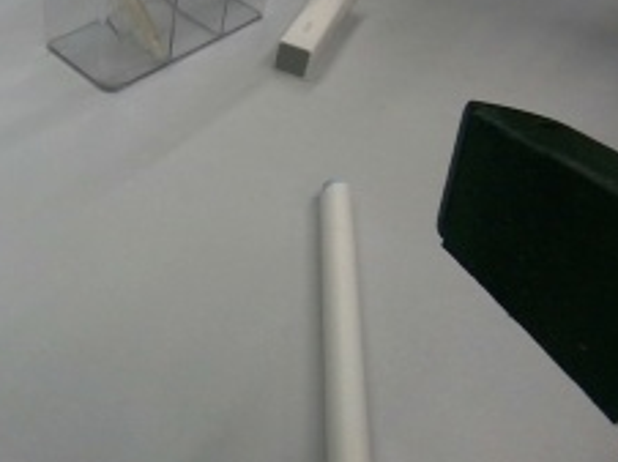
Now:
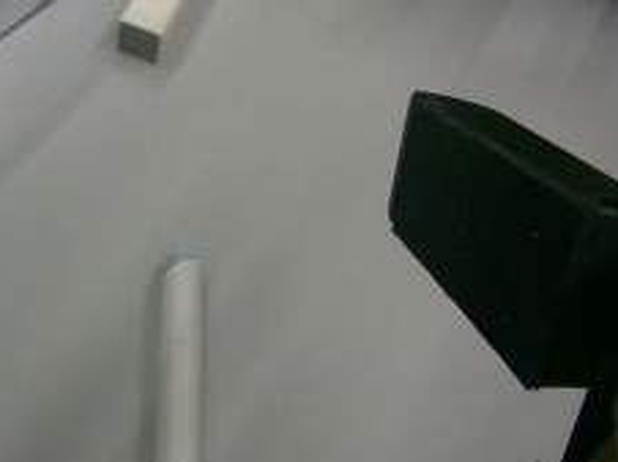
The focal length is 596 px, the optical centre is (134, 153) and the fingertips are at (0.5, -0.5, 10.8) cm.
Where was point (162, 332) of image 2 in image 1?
[323, 227]
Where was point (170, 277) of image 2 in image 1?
[327, 192]
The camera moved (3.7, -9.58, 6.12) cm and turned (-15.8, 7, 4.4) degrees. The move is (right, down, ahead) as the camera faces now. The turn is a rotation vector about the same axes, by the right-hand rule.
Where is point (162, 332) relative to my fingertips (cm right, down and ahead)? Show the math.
Same point in image 1: (323, 227)
Lens distortion: small
Corrected for the turn = (323, 227) rotated by (15.8, -7, -4.4) degrees = (245, 50)
Parallax in y = 50 − 332 = -282 px
Pixels from centre = 50 − 153 = -103 px
Depth = (focal length × move down − pixels from centre × move ahead) ÷ parallax = (596 × (-9.58) − (-103) × 6.12) ÷ (-282) = (-5709.68 − (-630.36)) ÷ (-282) = -5079.32 ÷ (-282) = 18.0 cm
Right of the camera = (x − centre x) × depth ÷ focal length = (162 − 134) × 18.0 ÷ 596 = 0.8 cm
Down from the camera = (y − centre y) × depth ÷ focal length = (332 − 153) × 18.0 ÷ 596 = 5.4 cm
From the fingertips = (right, down, depth) − fingertips = (0.8, 5.4, 18.0) − (0.5, -0.5, 10.8) = (0.3, 5.9, 7.2) cm
Between the fingers? no
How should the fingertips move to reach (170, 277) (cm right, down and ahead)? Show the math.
Same point in image 1: (327, 192)
Lens distortion: small
Corrected for the turn = (327, 192) rotated by (15.8, -7, -4.4) degrees = (248, 15)
Parallax in y = 15 − 277 = -262 px
Pixels from centre = 15 − 153 = -138 px
Depth = (focal length × move down − pixels from centre × move ahead) ÷ parallax = (596 × (-9.58) − (-138) × 6.12) ÷ (-262) = (-5709.68 − (-844.56)) ÷ (-262) = -4865.12 ÷ (-262) = 18.6 cm
Right of the camera = (x − centre x) × depth ÷ focal length = (170 − 134) × 18.6 ÷ 596 = 1.1 cm
Down from the camera = (y − centre y) × depth ÷ focal length = (277 − 153) × 18.6 ÷ 596 = 3.9 cm
From the fingertips = (right, down, depth) − fingertips = (1.1, 3.9, 18.6) − (0.5, -0.5, 10.8) = (0.6, 4.4, 7.8) cm
Between the fingers? no
